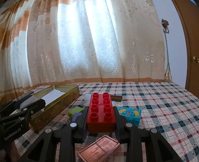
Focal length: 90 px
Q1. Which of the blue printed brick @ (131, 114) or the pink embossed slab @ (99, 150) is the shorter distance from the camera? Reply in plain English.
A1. The pink embossed slab, by the look of it.

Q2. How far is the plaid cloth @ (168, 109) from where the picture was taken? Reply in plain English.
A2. 20.5 cm.

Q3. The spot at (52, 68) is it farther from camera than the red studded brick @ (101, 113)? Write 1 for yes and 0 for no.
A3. 1

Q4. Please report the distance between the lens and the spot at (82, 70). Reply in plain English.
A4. 59.0 cm.

